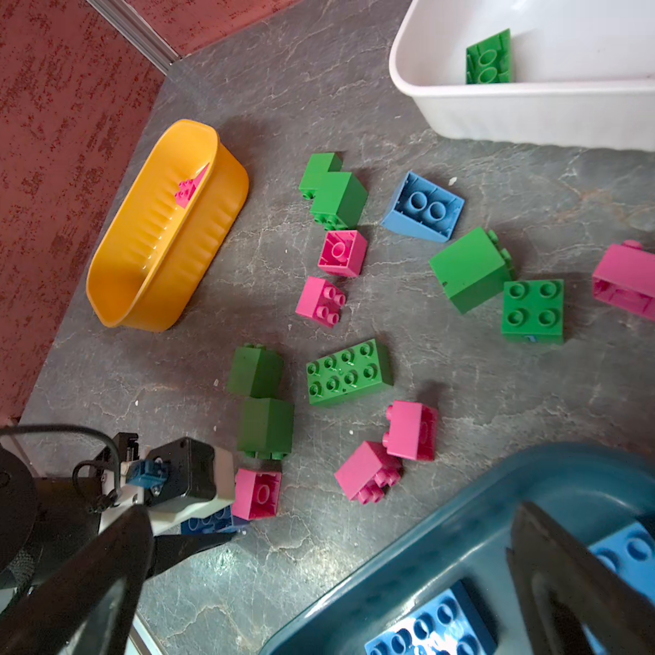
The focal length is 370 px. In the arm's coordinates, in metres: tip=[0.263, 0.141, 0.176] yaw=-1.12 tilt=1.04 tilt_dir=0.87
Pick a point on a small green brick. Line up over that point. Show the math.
Small green brick: pixel (347, 374)
Where the gripper would land: (441, 515)
Gap right in the image: about -0.070 m
Gap up in the image: about 0.085 m
Image right, in the arm's axes = (cos(yaw), sin(yaw)) = (cos(-1.12), sin(-1.12)) = (0.436, -0.900)
Image up, in the arm's axes = (-sin(yaw), cos(yaw)) = (0.900, 0.436)
Move = gap right * image right + gap up * image up = -0.070 * (0.436, -0.900) + 0.085 * (0.900, 0.436) = (0.046, 0.100) m
Goal = tip + move = (0.263, 0.141) + (0.046, 0.100) = (0.309, 0.241) m
Distance to move = sqrt(0.046^2 + 0.100^2) = 0.110 m
Lined up to begin with (within 0.02 m)? 0.110 >= 0.02, so no
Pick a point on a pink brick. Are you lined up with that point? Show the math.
Pink brick: pixel (635, 276)
Where the gripper would land: (441, 515)
Gap right in the image: about 0.102 m
Gap up in the image: about 0.099 m
Image right, in the arm's axes = (cos(yaw), sin(yaw)) = (cos(-1.12), sin(-1.12)) = (0.436, -0.900)
Image up, in the arm's axes = (-sin(yaw), cos(yaw)) = (0.900, 0.436)
Move = gap right * image right + gap up * image up = 0.102 * (0.436, -0.900) + 0.099 * (0.900, 0.436) = (0.134, -0.049) m
Goal = tip + move = (0.263, 0.141) + (0.134, -0.049) = (0.397, 0.092) m
Distance to move = sqrt(0.134^2 + (-0.049)^2) = 0.143 m
Lined up (within 0.02 m)? 0.143 >= 0.02, so no
